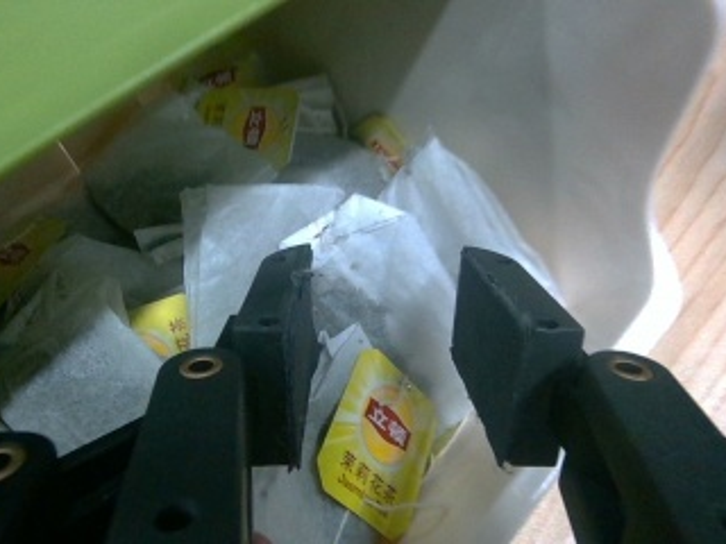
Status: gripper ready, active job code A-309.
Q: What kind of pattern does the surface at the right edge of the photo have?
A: Light wood grain
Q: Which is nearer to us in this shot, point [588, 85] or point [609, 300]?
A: point [588, 85]
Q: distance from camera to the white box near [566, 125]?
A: 110 mm
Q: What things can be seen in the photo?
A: Tea bags with yellow tags, a white container, black gripper jaws, a green object and a wooden surface
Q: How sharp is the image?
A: The image is a little soft and grainy, without much fine detail.
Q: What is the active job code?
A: The active job code is A-309.
